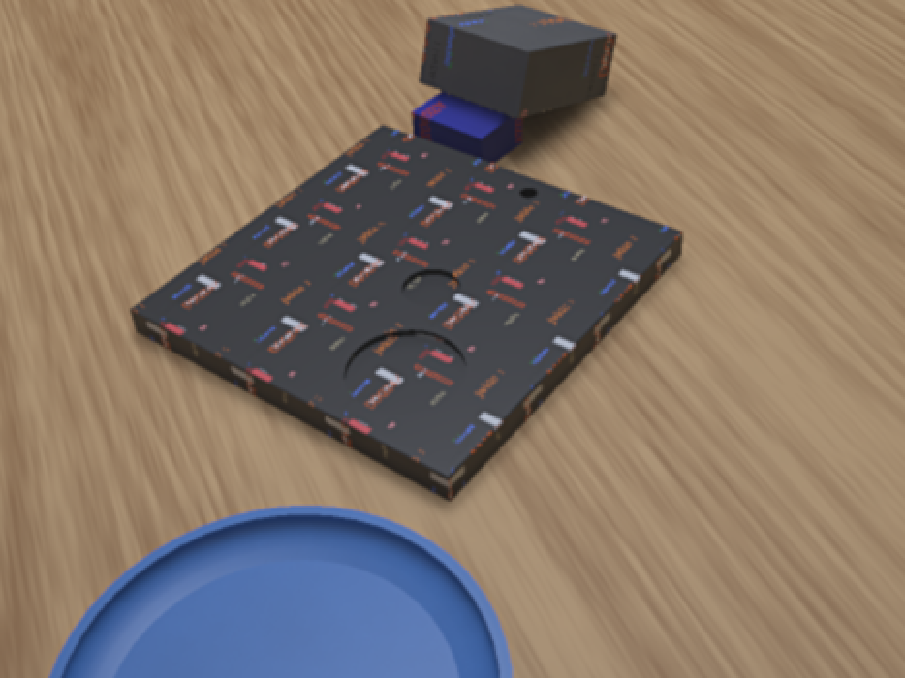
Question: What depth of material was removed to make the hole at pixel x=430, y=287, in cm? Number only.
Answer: 0.4

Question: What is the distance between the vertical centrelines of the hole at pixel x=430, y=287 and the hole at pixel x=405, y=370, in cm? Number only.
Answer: 5.6

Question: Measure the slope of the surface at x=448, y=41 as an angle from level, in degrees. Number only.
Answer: 72

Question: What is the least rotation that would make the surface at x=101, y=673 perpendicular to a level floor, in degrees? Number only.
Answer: 70

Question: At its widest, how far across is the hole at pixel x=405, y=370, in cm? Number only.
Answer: 5.2

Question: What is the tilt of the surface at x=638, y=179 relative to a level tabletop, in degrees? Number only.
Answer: 0

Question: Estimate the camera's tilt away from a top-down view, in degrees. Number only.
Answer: 48

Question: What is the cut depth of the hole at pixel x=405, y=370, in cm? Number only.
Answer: 0.4

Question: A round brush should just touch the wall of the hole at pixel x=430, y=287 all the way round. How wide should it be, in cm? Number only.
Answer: 2.7

